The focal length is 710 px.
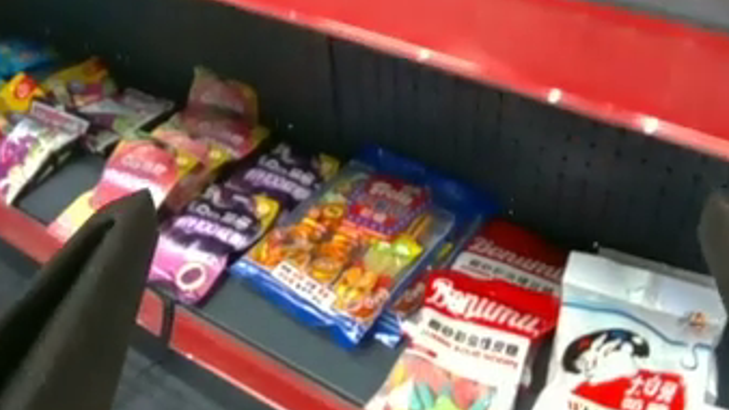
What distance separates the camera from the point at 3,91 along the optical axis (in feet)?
3.286

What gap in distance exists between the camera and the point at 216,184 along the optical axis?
0.854 m

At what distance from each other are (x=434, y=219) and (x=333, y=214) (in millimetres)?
106

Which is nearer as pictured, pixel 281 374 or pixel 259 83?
pixel 281 374

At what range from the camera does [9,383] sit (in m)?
0.087

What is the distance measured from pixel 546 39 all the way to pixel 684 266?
0.493 meters

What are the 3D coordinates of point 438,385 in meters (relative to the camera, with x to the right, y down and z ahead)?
(0.066, 0.156, 0.609)

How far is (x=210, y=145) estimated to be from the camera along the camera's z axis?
0.876m

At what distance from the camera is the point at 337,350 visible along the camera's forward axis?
66.2cm

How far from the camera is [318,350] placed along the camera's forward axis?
0.664 metres

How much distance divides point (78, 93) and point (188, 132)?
225 millimetres

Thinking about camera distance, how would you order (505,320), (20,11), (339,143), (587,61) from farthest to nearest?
1. (20,11)
2. (339,143)
3. (505,320)
4. (587,61)

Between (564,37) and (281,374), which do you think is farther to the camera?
(281,374)

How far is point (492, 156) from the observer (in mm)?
757

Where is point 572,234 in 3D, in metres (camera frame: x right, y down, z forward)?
(0.223, 0.032, 0.757)

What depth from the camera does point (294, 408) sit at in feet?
2.157

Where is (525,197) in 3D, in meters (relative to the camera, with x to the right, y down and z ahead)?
(0.174, -0.007, 0.764)

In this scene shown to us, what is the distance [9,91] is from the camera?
99.9 centimetres

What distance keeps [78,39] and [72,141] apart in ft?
0.885

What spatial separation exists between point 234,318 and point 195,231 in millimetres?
123

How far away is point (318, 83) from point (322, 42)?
0.058 meters

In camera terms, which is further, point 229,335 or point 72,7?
point 72,7

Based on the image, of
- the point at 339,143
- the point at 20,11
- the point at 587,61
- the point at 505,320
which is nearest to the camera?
the point at 587,61
